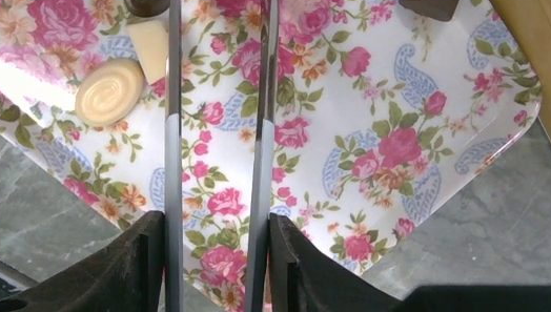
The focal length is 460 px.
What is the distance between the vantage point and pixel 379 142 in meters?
0.263

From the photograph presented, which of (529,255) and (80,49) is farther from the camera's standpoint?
(529,255)

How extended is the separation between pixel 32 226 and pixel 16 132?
59 mm

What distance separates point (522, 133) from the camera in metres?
0.263

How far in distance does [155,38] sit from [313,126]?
9.8 cm

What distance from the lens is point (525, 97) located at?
0.263 metres

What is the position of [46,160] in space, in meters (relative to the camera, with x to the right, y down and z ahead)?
(-0.114, 0.002, 0.217)

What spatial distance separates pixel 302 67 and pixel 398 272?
0.493 feet

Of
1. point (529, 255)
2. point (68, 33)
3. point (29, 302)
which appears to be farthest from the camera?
point (529, 255)

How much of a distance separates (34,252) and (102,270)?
0.616ft

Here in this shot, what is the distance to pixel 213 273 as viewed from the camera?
0.267m

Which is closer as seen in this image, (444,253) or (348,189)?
(348,189)

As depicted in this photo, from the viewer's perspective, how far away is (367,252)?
0.275m

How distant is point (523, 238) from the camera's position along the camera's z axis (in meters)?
0.312

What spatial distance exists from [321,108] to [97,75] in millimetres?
116

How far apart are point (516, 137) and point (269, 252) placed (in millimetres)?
196

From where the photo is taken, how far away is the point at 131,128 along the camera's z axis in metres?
0.232

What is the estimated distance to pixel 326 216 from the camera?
272mm

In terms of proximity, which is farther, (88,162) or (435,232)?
(435,232)

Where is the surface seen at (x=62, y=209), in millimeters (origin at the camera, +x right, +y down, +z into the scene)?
(-118, 30, 241)

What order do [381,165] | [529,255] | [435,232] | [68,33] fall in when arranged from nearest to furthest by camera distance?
[68,33] < [381,165] < [435,232] < [529,255]

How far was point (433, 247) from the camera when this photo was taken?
0.983 feet

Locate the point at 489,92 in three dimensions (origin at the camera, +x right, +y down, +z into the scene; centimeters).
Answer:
(12.0, -3.5, 26.8)
